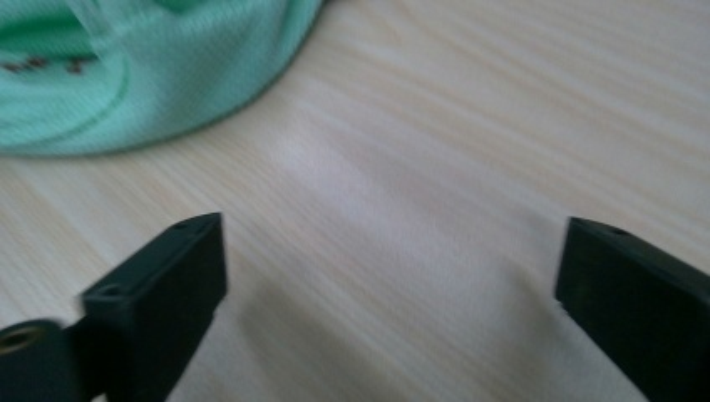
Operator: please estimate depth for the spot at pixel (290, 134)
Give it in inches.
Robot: 5.1 inches or so.
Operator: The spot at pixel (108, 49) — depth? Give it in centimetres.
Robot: It's 11.2 centimetres away.
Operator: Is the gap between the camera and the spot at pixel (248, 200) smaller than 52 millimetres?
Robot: No
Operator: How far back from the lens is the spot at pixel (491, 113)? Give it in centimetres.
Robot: Somewhere near 13.4 centimetres.
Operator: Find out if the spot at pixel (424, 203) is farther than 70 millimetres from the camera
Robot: Yes
